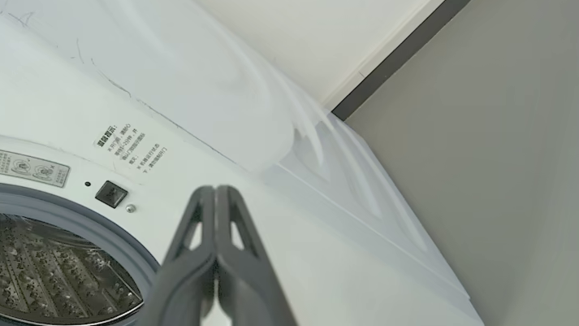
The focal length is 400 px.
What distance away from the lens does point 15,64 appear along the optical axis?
24.7 centimetres

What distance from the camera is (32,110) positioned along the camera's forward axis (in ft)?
0.872

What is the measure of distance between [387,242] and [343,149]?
26.4 cm

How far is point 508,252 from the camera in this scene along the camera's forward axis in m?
0.595

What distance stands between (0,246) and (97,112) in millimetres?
614

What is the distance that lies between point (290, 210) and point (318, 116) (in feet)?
1.471

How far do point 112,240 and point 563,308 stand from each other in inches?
20.26

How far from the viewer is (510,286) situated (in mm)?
566

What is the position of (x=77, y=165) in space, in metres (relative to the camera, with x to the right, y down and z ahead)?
(-0.181, 0.001, 0.319)

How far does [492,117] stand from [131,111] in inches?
25.03

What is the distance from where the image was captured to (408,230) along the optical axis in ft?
2.019

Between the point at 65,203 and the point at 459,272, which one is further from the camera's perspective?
the point at 459,272

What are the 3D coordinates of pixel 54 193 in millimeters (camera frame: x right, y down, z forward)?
(-212, 27, 331)

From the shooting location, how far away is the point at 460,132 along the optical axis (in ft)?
2.520

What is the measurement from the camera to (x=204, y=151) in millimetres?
316

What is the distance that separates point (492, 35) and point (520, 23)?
47 mm

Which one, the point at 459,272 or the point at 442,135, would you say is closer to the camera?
the point at 459,272

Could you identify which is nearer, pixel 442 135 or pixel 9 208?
pixel 9 208

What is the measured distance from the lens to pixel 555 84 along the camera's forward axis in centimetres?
68.1

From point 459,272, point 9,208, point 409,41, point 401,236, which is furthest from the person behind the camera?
point 409,41

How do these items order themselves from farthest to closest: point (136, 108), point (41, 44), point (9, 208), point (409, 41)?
point (409, 41), point (9, 208), point (136, 108), point (41, 44)

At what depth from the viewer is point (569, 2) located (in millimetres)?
744

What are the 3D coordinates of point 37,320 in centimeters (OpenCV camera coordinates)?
(-39.2, 24.9, 55.9)
